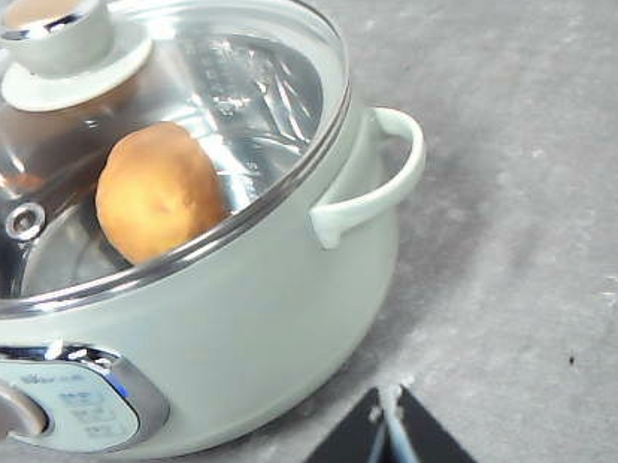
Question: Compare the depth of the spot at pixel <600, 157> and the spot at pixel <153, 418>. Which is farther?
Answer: the spot at pixel <600, 157>

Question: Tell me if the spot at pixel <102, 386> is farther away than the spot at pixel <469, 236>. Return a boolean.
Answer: false

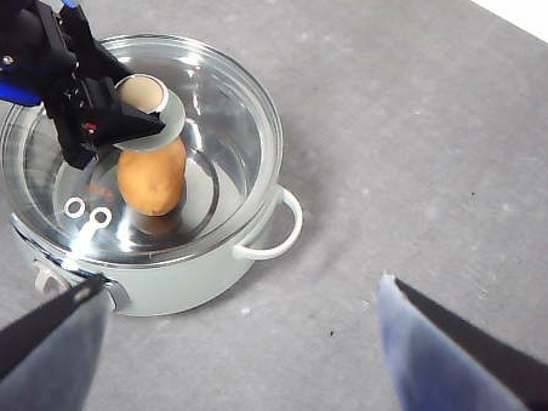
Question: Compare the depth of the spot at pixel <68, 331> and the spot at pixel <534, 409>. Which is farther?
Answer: the spot at pixel <68, 331>

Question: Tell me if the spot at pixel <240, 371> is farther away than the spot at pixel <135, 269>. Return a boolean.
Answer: true

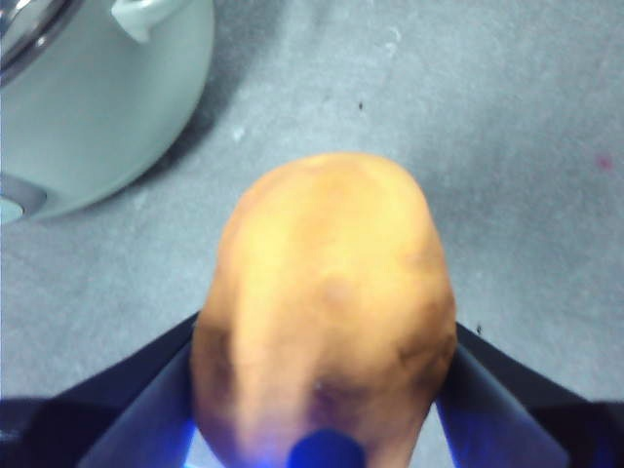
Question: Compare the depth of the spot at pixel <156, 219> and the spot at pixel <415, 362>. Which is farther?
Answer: the spot at pixel <156, 219>

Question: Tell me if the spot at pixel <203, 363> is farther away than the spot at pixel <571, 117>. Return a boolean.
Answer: false

